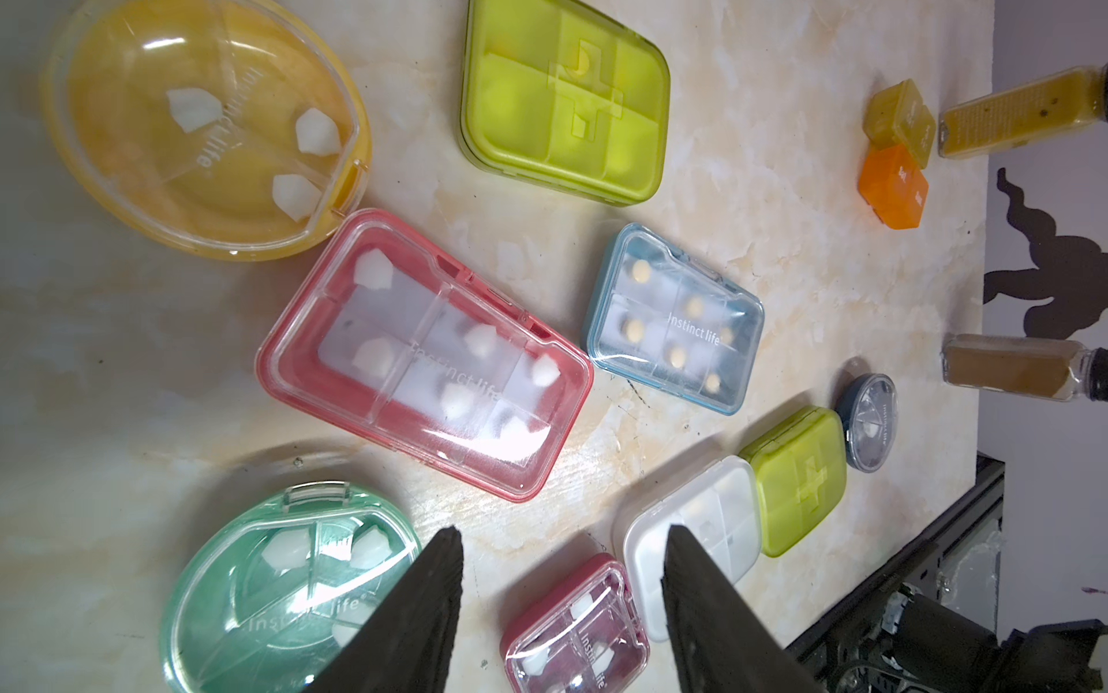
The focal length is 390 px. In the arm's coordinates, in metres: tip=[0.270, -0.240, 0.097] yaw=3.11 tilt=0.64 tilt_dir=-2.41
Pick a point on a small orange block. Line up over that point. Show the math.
Small orange block: at (890, 183)
Going straight down, the gripper lands at: (475, 467)
Error right in the image ≈ 0.323 m
Error up in the image ≈ 0.151 m
Image right, in the arm's axes = (cos(yaw), sin(yaw)) = (cos(3.11), sin(3.11)) = (-1.000, 0.032)
Image up, in the arm's axes = (-sin(yaw), cos(yaw)) = (-0.032, -1.000)
Move = error right × image right + error up × image up = 0.323 × (-1.000, 0.032) + 0.151 × (-0.032, -1.000) = (-0.328, -0.141) m
Target = tip + move = (0.270, -0.240) + (-0.328, -0.141) = (-0.058, -0.381) m
Length of the move = √((-0.328)² + (-0.141)²) = 0.357 m
Lined up already (within 0.02 m)? 0.357 ≥ 0.02, so no
